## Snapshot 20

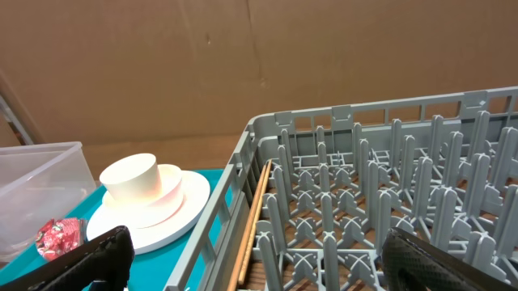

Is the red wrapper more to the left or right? left
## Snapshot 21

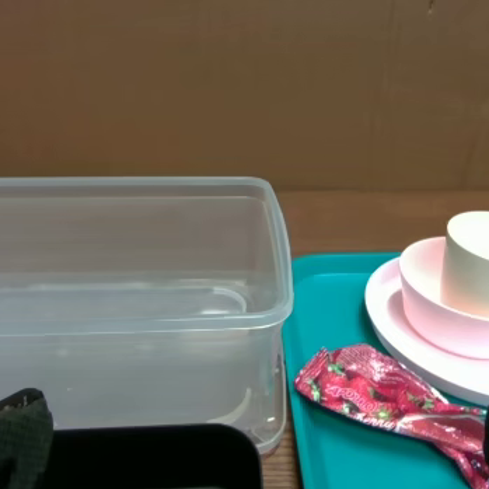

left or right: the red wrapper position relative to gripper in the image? right
